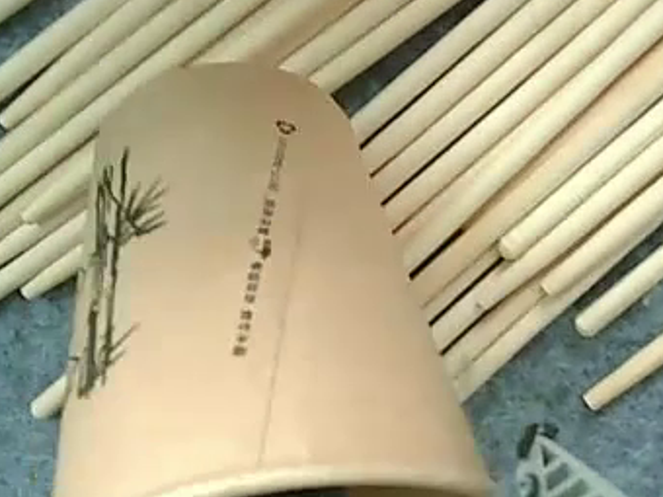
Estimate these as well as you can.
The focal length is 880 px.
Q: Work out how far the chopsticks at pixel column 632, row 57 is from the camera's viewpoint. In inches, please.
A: Around 7.0 inches.
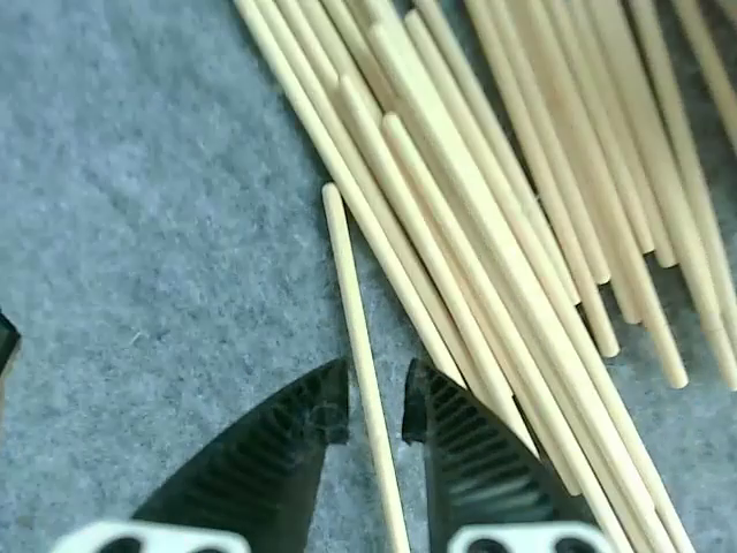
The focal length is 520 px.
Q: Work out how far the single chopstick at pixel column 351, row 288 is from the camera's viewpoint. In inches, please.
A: Around 6.3 inches.
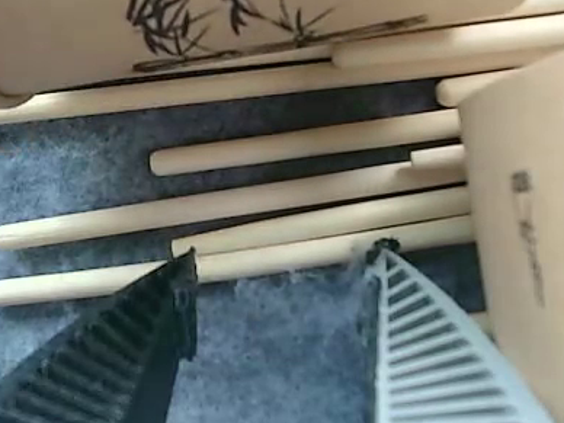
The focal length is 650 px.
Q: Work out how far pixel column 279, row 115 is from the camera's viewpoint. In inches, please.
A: Around 5.5 inches.
